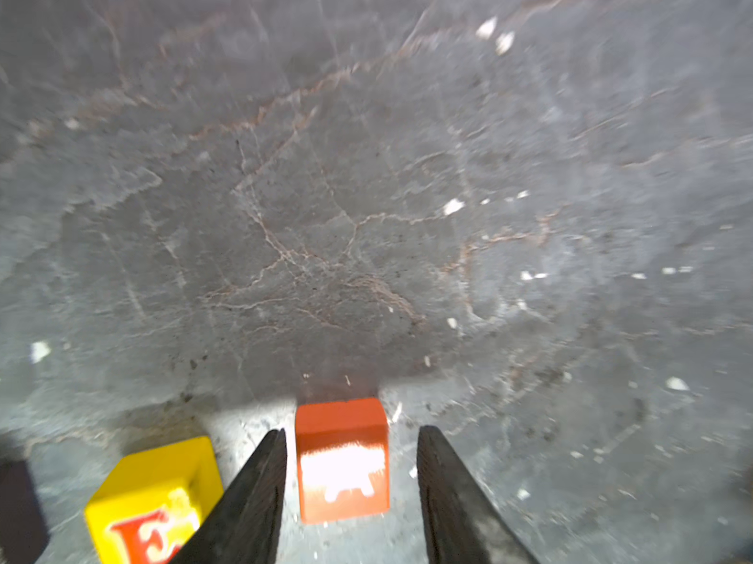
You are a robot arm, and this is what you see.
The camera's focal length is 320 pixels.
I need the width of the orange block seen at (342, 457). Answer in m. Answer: approx. 0.029 m
